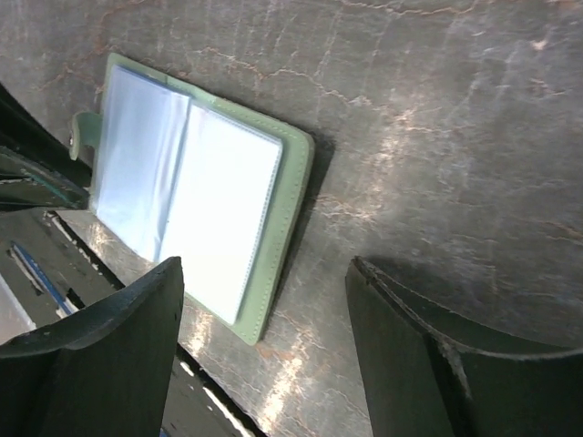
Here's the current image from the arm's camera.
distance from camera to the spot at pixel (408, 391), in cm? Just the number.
8.5
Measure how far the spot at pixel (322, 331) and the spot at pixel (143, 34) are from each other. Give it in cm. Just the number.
18.3
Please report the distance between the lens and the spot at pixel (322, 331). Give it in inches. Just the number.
6.6
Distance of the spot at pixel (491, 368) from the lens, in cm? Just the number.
5.4
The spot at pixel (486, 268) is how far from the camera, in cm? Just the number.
12.8
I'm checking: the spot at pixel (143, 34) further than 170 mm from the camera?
yes
